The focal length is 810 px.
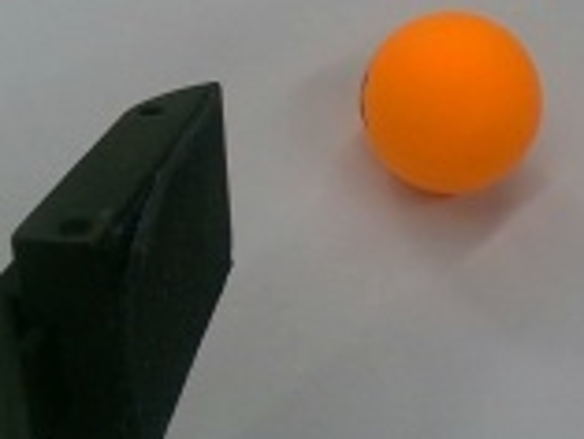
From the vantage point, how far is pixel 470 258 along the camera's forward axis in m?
0.179

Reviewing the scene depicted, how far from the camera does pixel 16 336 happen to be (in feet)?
0.235

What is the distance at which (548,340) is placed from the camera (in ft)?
0.555

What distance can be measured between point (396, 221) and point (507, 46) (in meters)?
0.047

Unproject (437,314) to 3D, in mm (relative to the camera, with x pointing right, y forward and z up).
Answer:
(31, 172, -20)

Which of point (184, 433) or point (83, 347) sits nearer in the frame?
point (83, 347)

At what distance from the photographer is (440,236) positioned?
0.181 metres

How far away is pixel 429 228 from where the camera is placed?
182mm

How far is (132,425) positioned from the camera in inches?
3.02

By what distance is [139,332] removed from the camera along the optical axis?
0.076 metres

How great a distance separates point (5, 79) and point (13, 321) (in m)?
0.140

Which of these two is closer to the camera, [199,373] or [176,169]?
[176,169]

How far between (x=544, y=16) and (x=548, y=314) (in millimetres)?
94

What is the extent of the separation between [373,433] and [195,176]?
85mm

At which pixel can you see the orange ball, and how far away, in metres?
[451, 106], 0.161 metres

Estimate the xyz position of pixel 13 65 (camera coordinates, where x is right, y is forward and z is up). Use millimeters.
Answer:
(-66, 201, 38)

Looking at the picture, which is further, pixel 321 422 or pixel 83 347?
pixel 321 422

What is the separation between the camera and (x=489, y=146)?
0.165 metres
